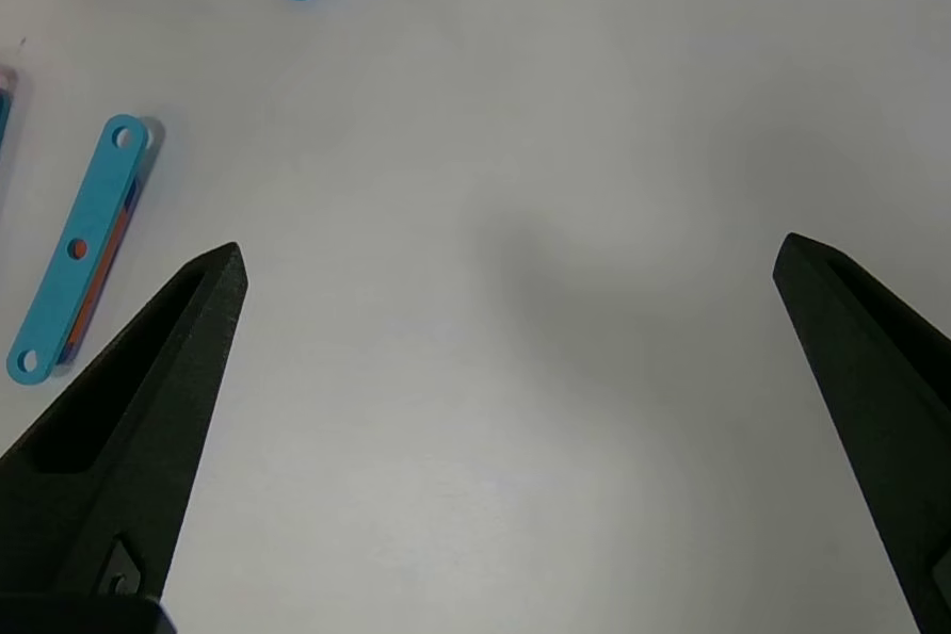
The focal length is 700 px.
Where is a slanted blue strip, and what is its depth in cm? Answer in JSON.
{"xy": [113, 168], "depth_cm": 28.7}
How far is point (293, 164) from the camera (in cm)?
28.5
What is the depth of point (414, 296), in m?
0.268
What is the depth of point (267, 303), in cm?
27.9
